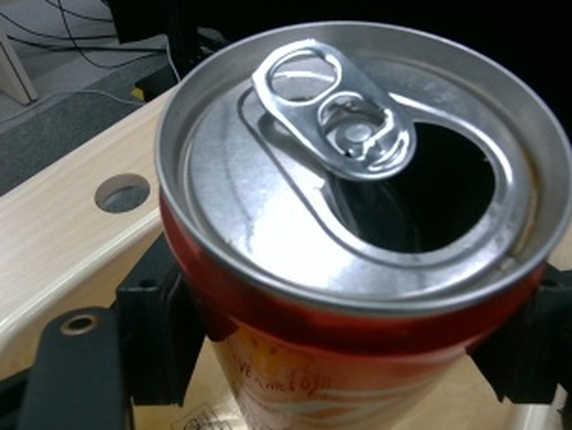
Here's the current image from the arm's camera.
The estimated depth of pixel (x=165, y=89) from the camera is 160.2 centimeters.
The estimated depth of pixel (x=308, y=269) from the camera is 6.2 centimeters.
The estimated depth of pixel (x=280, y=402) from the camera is 8.3 centimeters.
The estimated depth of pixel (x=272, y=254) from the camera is 6.4 centimeters.
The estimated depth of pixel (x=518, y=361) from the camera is 7.4 centimeters.
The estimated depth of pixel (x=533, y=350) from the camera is 7.3 centimeters.
